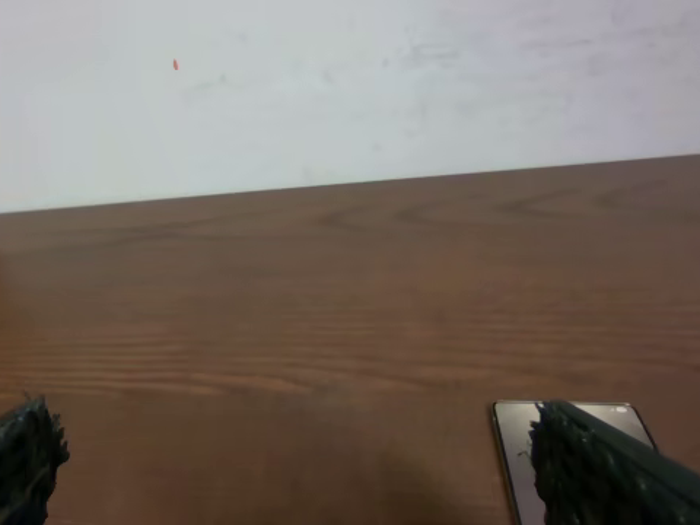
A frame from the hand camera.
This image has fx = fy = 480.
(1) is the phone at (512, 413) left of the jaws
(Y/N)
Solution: N.
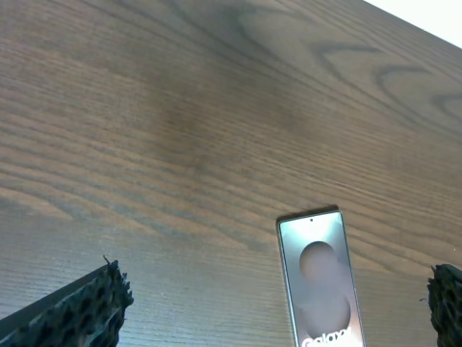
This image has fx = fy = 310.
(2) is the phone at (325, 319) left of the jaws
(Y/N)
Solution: N.
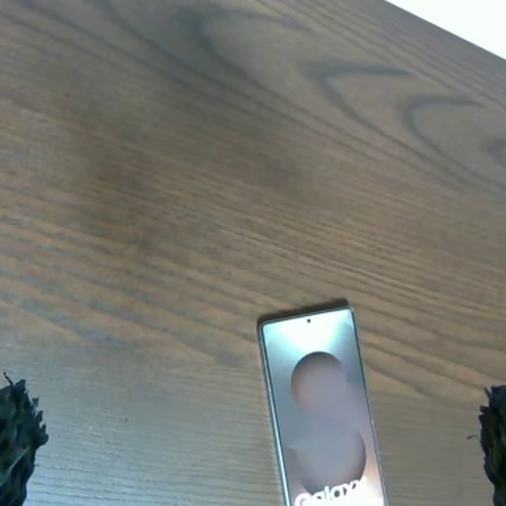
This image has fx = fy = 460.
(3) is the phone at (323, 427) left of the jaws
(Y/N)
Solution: N.
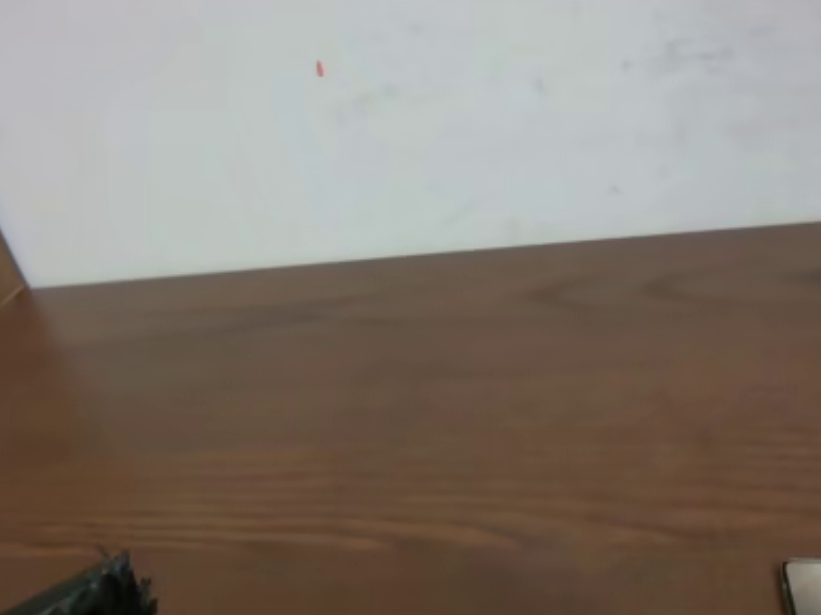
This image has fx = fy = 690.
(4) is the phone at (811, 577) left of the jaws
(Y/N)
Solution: N.
